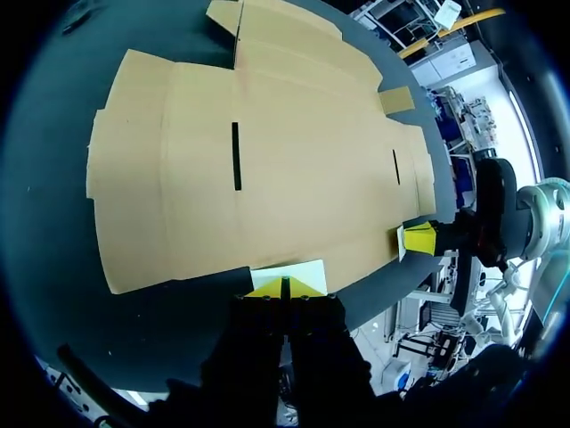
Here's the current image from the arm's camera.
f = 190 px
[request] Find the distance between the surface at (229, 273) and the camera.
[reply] Seen from the camera, the surface at (229, 273) lies at a depth of 101mm.
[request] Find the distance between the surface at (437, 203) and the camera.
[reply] Seen from the camera, the surface at (437, 203) lies at a depth of 287mm.
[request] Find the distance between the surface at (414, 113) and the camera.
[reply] Seen from the camera, the surface at (414, 113) lies at a depth of 302mm.
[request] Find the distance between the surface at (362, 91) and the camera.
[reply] Seen from the camera, the surface at (362, 91) lies at a depth of 198mm.
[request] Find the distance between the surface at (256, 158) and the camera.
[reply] Seen from the camera, the surface at (256, 158) lies at a depth of 117mm.
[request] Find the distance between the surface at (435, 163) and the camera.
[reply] Seen from the camera, the surface at (435, 163) lies at a depth of 319mm.
